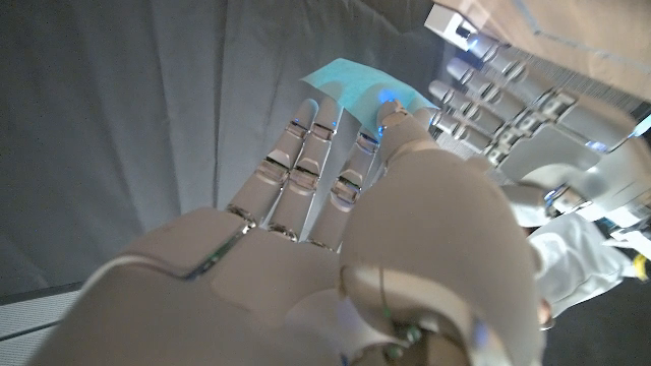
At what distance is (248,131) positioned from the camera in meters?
0.515

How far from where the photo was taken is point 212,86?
0.421 m

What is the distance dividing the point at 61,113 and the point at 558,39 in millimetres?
779

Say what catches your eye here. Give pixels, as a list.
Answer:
- sticky note [358,83]

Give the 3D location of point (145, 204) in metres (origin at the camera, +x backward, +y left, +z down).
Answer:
(-0.520, 0.422, 0.029)

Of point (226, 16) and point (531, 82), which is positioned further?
point (226, 16)

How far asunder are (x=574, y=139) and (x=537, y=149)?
0.083 feet

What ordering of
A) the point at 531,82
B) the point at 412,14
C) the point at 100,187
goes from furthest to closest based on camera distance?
the point at 412,14 → the point at 100,187 → the point at 531,82

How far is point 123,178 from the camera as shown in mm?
457

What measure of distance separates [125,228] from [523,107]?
76.3 cm

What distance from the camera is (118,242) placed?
1.818 ft

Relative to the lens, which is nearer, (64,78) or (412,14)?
(64,78)

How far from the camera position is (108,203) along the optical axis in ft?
1.570

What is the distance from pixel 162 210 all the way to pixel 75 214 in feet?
0.467

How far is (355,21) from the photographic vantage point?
0.471 meters

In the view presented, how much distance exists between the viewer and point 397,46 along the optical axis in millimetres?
561

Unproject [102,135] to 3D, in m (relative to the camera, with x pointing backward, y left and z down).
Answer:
(-0.394, 0.396, -0.089)

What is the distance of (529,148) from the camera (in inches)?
9.08
